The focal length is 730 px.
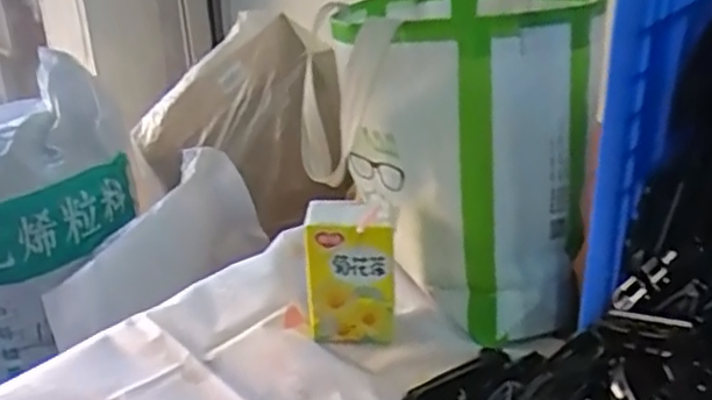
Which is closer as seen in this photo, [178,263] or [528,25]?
[528,25]

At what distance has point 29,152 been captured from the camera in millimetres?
995

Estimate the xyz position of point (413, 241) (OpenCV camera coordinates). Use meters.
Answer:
(0.046, 0.033, 0.586)

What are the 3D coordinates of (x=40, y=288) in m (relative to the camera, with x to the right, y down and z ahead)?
(-0.419, 0.118, 0.964)

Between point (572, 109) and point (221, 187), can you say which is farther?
point (221, 187)

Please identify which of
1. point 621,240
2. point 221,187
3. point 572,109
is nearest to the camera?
point 621,240

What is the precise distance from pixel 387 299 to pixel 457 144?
0.131 meters

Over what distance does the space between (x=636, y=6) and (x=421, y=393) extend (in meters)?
0.282

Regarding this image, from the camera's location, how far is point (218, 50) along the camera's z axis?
108.2cm

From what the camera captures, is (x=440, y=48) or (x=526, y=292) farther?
(x=526, y=292)

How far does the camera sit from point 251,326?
1.949 ft

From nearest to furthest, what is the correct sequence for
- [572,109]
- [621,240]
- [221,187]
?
1. [621,240]
2. [572,109]
3. [221,187]

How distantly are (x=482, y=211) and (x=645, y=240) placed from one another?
0.370 feet

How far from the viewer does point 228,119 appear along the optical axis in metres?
1.065

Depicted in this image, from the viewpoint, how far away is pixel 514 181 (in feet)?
1.752

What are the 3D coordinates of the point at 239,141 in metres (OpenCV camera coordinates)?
(-0.177, -0.089, 1.101)

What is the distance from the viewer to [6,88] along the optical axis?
187.7cm

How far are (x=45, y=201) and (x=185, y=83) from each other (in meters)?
0.288

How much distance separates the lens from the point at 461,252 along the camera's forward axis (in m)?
0.559

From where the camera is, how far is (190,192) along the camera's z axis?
89.9 centimetres

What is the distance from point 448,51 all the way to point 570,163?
0.411 ft

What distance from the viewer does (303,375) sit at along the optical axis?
21.31 inches

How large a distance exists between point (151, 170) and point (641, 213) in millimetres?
829
